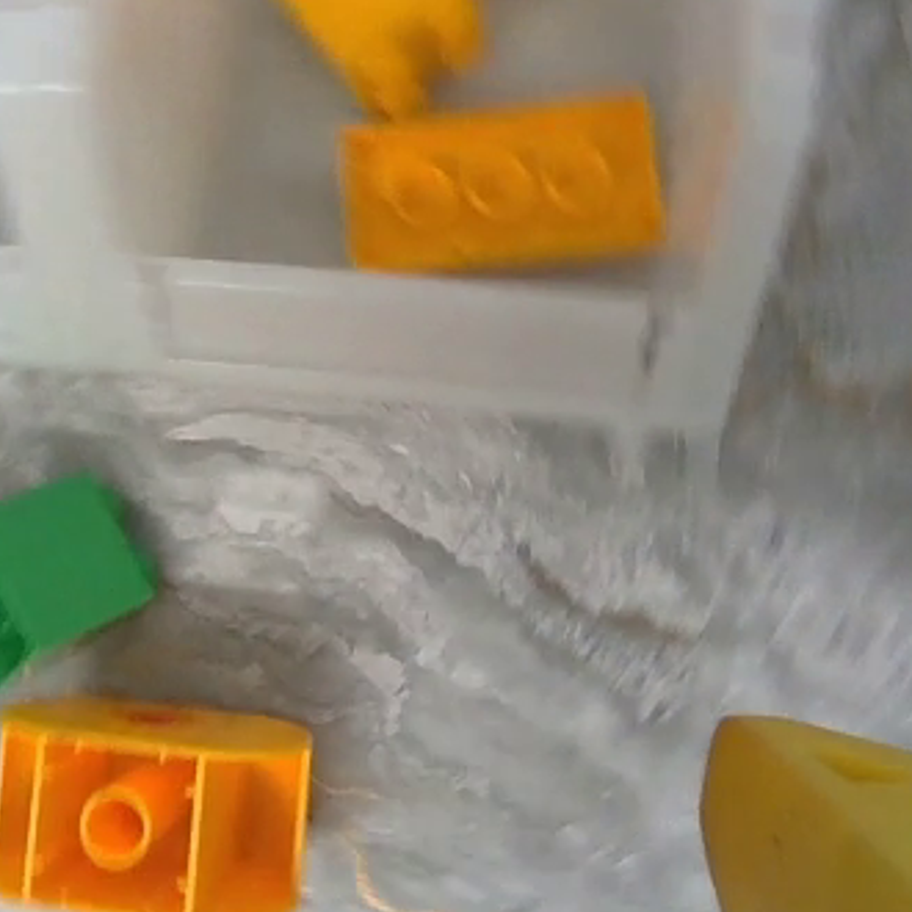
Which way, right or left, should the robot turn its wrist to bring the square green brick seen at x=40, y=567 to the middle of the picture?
left

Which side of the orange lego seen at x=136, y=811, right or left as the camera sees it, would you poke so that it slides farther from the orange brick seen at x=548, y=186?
right

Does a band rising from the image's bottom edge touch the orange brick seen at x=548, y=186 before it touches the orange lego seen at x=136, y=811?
no

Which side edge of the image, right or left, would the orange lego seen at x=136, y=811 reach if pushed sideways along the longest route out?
right

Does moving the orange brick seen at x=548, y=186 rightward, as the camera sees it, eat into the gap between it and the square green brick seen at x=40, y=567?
no

